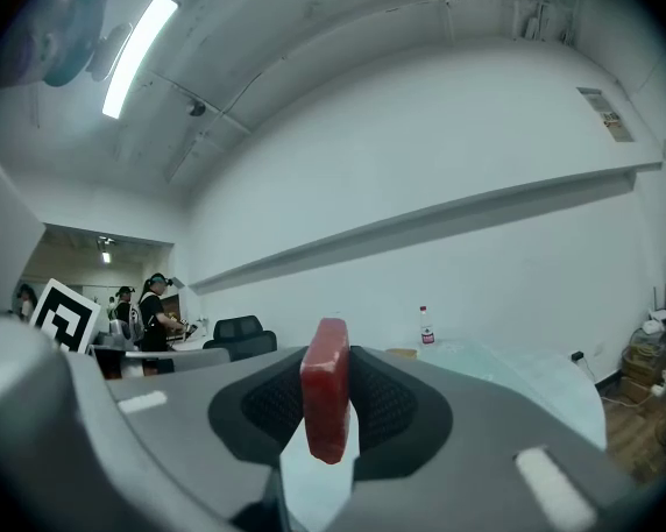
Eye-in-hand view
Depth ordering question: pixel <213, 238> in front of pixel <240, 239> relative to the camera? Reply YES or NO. NO.
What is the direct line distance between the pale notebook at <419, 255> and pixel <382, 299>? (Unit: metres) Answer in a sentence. I can't spot any pale notebook.
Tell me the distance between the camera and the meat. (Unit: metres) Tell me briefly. Around 0.08 m.
